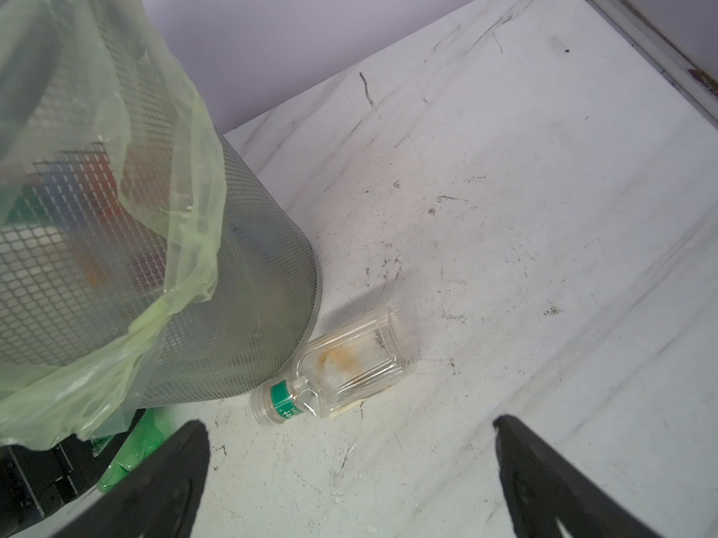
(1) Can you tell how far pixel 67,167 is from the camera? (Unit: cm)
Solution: ~9.3cm.
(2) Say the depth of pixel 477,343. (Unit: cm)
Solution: ~28.6cm.
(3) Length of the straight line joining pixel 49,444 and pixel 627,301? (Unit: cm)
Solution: ~38.5cm.
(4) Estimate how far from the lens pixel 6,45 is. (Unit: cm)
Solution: ~8.4cm.
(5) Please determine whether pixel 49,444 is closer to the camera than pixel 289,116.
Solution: Yes.
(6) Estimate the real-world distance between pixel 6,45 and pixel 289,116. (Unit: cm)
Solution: ~41.1cm.
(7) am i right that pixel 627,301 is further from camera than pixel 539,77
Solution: No.
